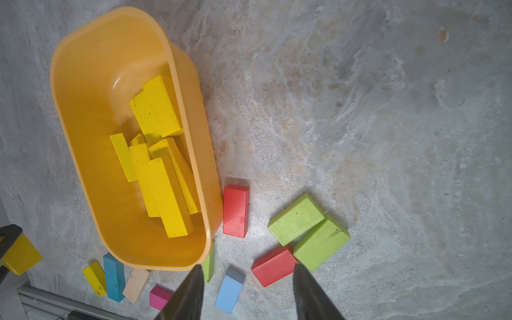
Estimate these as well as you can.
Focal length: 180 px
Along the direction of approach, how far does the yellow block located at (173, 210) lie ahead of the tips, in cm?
10

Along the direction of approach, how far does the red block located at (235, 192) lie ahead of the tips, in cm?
12

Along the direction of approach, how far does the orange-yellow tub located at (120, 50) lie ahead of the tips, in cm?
17

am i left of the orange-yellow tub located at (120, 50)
No.

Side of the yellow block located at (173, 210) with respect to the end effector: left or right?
left

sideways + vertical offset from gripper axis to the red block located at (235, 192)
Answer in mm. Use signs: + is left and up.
[19, -37]

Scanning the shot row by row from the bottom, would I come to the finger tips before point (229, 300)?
No.

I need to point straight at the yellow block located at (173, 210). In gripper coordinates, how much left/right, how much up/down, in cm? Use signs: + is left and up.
[9, -5]

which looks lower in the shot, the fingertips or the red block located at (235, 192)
The fingertips.

